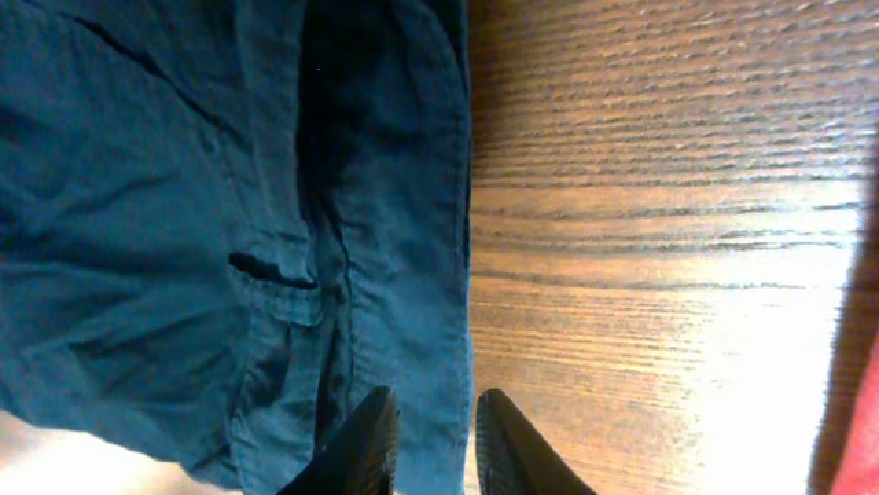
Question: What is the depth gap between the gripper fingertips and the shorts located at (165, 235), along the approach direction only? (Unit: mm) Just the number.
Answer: 73

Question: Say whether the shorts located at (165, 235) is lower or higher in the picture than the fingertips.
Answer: higher

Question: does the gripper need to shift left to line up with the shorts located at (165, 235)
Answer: yep

